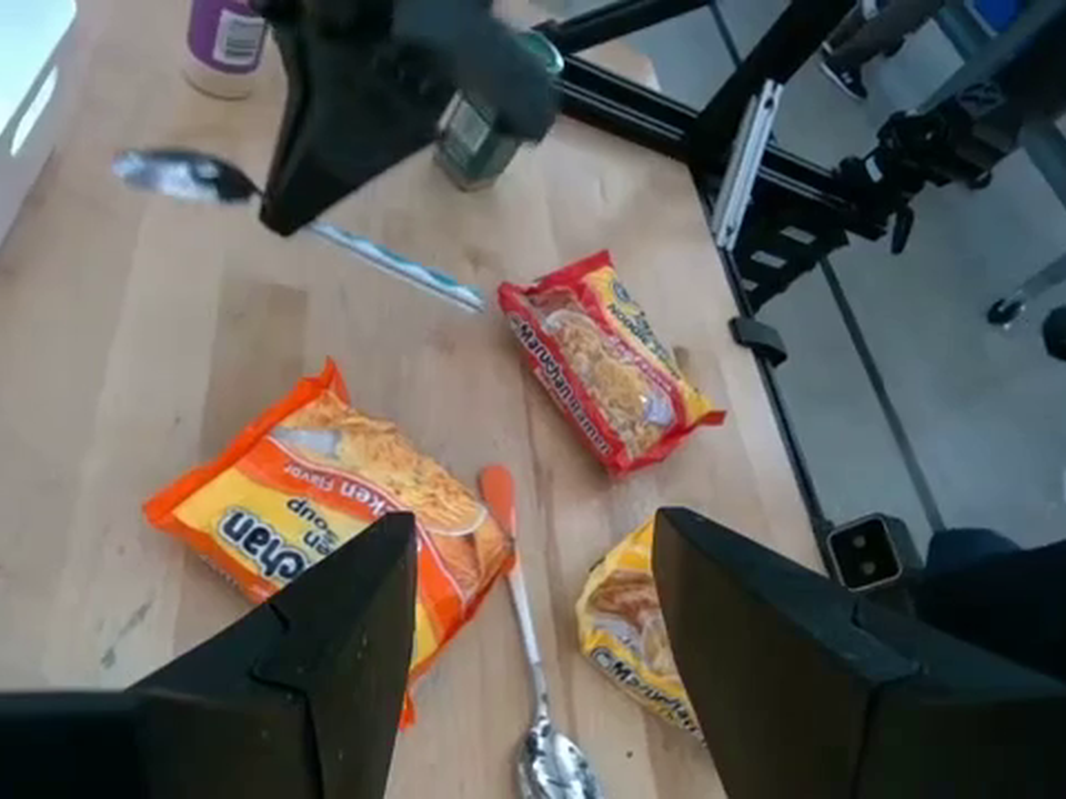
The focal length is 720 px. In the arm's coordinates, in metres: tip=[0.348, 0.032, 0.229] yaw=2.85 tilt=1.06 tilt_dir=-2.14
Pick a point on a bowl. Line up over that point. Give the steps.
Bowl: at (169, 172)
Spot straight below the gripper: (235, 783)
Offset right in the image ≈ -0.082 m
Offset up in the image ≈ 0.179 m
Image right, in the arm's axes = (cos(yaw), sin(yaw)) = (cos(2.85), sin(2.85)) = (-0.958, 0.287)
Image up, in the arm's axes = (-sin(yaw), cos(yaw)) = (-0.287, -0.958)
Move = offset right × image right + offset up × image up = -0.082 × (-0.958, 0.287) + 0.179 × (-0.287, -0.958) = (0.027, -0.195) m
Goal = tip + move = (0.348, 0.032) + (0.027, -0.195) = (0.375, -0.163) m
Distance to move = √(0.027² + (-0.195)²) = 0.197 m
Already lined up (within 0.02 m)? 0.197 ≥ 0.02, so no
